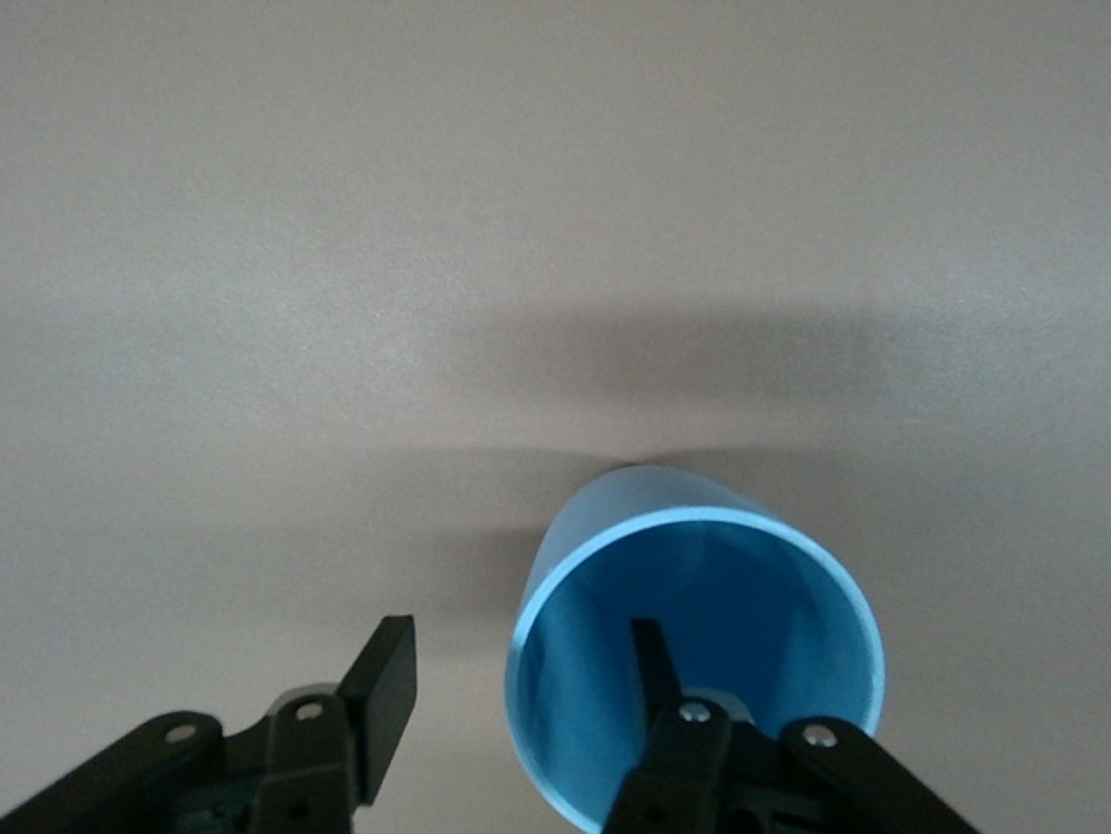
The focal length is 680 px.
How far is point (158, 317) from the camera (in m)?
0.22
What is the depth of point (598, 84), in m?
0.21
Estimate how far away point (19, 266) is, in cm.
21.6
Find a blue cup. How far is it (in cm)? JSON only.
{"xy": [769, 624], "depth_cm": 18.8}
